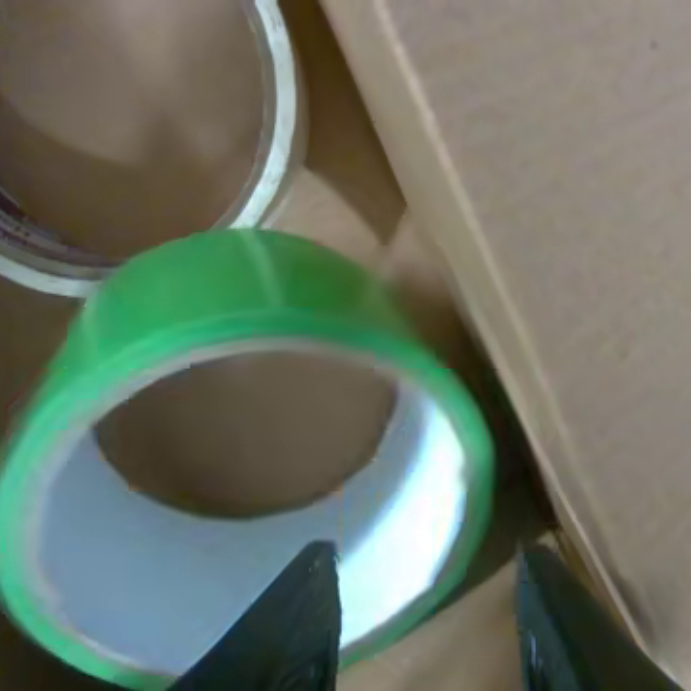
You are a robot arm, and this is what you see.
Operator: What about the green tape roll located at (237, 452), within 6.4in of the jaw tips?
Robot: yes
